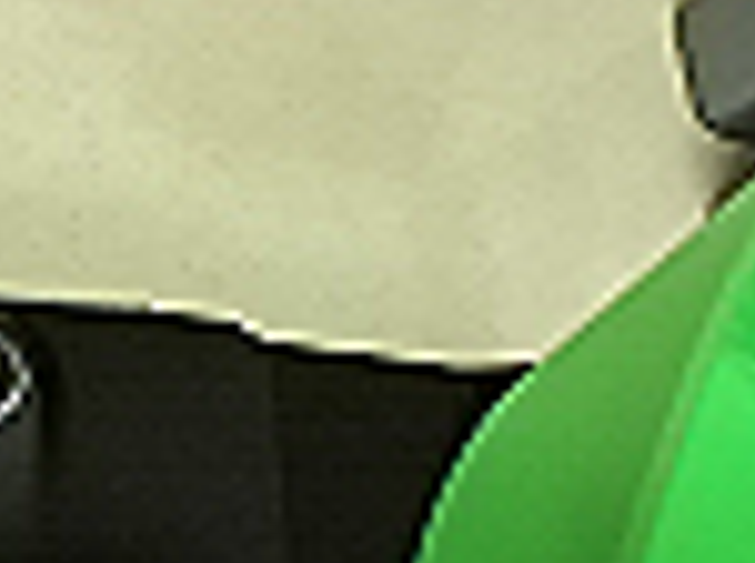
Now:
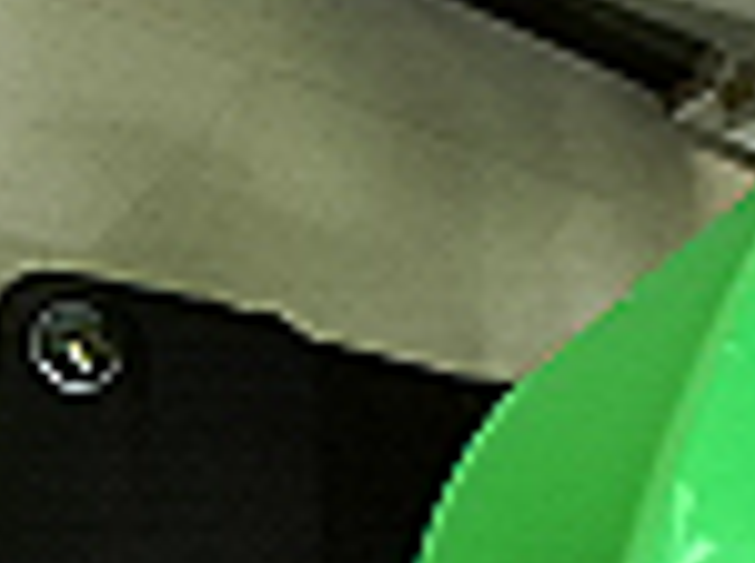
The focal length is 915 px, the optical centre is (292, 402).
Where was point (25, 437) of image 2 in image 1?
out of view
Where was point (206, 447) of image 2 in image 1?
[137, 475]
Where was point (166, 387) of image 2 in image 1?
[83, 410]
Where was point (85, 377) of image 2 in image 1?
out of view
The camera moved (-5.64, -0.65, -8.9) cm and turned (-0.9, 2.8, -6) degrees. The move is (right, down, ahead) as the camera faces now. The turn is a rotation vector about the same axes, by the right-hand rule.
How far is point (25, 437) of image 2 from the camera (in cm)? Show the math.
Match in image 1: out of view, so can't triangulate
Depth ~ 52.1 cm
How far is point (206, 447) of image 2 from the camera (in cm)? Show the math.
Match in image 1: (137, 475)
Lens distortion: small
With the camera's turn undone = (137, 475) rotated by (0.9, -2.8, 6) degrees = (85, 442)
Parallax in x = 85 - 206 = -121 px
Pixels from centre = 85 - 292 = -207 px
Depth = (focal length * move right - pixels from centre * move ahead) / parallax = (915 * (-5.64) - (-207) * (-8.9)) / (-121) = (-5160.6 - 1842.3) / (-121) = -7002.9 / (-121) = 57.9 cm
